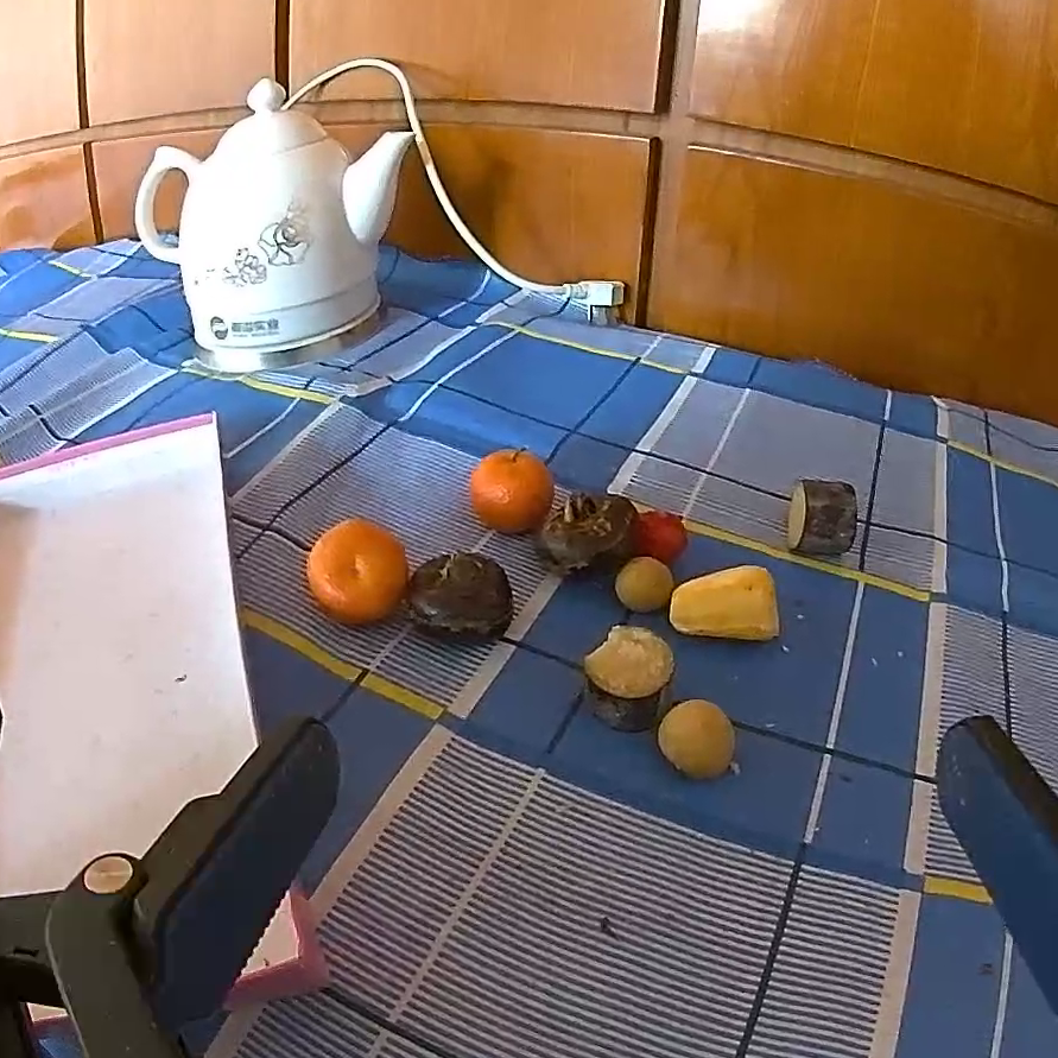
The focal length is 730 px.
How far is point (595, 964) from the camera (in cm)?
18.4
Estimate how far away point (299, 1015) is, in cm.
15.3
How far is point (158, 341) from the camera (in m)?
0.48
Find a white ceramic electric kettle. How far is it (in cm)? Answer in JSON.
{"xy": [278, 257], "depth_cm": 41.9}
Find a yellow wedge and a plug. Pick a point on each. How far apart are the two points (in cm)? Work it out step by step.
Yellow wedge: pixel (726, 603), depth ≈ 29.2 cm
Plug: pixel (600, 292), depth ≈ 54.9 cm
Gap in the image plane ≈ 21.3 cm
Depth gap = 54.9 − 29.2 = 25.7 cm
Total distance = √(gap in the image plane² + depth gap²) = √(21.3² + 25.7²) = 33.4 cm
